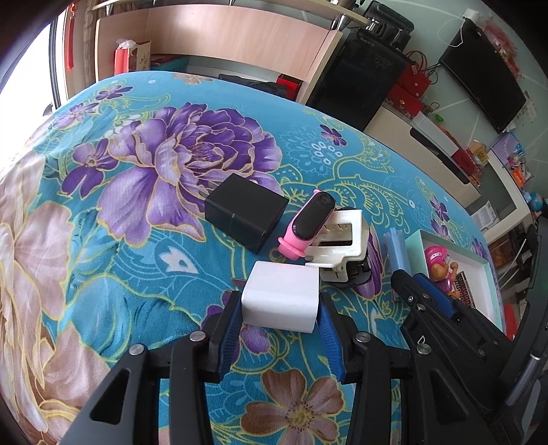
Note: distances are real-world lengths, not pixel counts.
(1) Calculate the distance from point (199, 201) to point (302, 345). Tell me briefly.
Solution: About 136mm.
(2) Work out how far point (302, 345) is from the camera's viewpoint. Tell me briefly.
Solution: Depth: 134mm.
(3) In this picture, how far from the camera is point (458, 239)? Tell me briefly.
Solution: The depth is 294mm.
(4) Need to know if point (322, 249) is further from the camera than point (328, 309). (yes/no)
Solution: yes
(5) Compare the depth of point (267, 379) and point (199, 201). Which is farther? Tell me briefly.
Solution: Point (199, 201) is farther.
